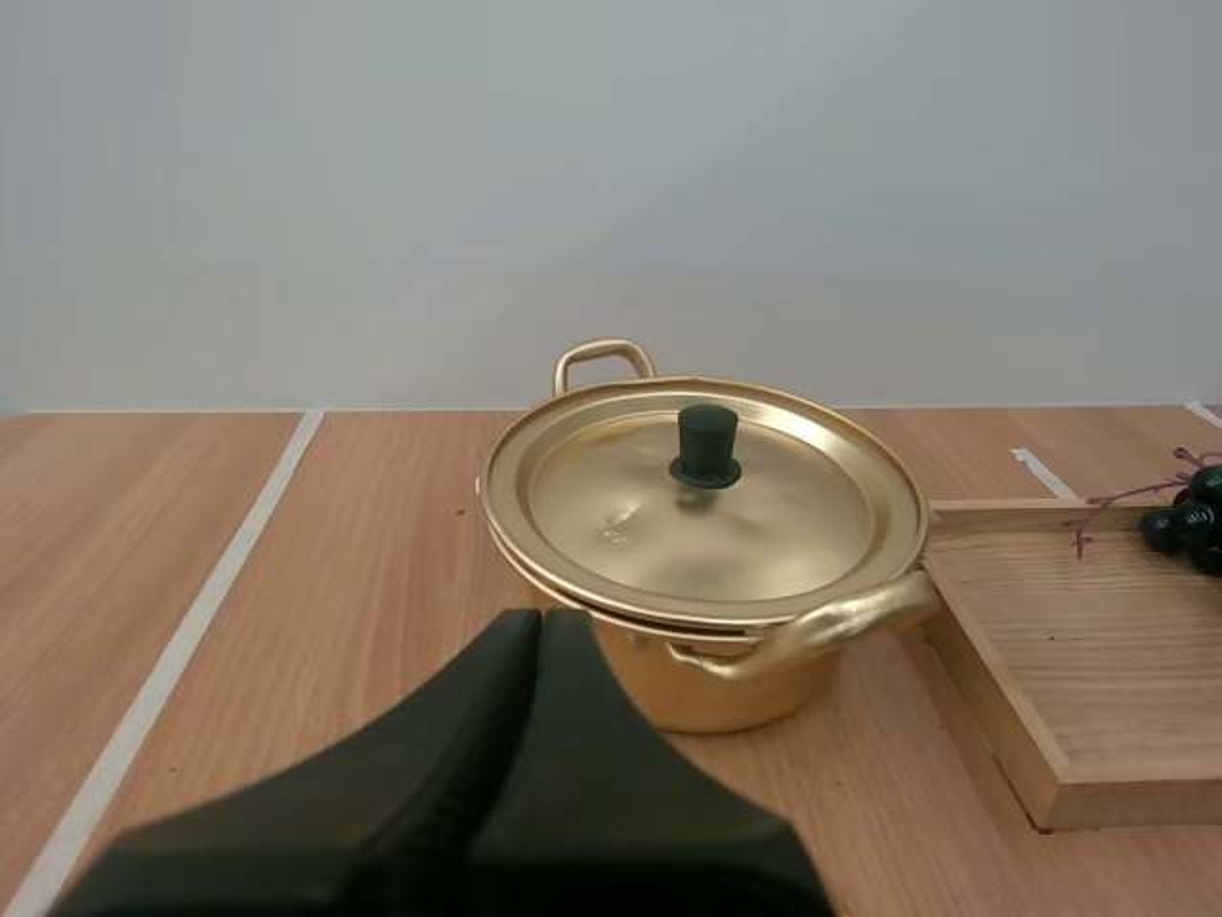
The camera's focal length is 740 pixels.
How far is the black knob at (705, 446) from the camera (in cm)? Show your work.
Real span ≈ 3.2 cm
Endpoints: (705, 405), (705, 490)
Span in the image = 490 - 405 = 85 px
Distance from the camera = focal length · real span / span in the image = 740 · 3.2 / 85 = 27.9 cm
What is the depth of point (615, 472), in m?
0.29
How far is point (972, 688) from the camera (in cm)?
28.4
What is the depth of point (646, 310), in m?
0.46
